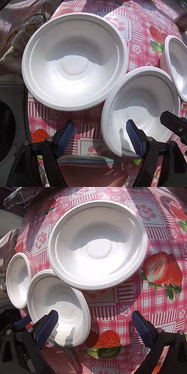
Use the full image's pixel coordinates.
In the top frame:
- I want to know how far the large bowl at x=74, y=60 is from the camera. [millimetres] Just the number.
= 128
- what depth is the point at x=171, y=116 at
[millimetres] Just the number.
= 79
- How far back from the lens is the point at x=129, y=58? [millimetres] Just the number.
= 132
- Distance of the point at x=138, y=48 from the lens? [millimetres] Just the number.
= 131
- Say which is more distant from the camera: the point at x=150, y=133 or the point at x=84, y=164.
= point at x=150, y=133
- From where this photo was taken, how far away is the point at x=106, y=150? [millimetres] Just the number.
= 137
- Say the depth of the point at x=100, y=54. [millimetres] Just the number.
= 127
